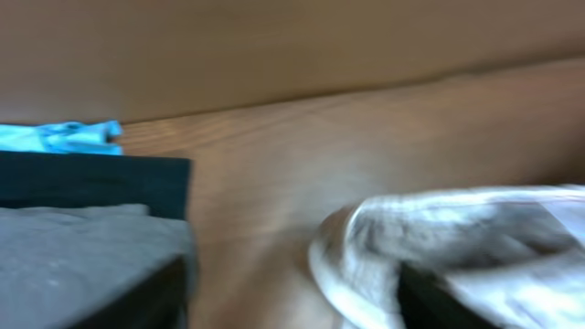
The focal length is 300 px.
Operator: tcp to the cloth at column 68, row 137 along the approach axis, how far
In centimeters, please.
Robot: 24.9
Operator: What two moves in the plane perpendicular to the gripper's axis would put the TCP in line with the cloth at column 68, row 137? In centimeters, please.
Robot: 26.3 left / 4.9 down
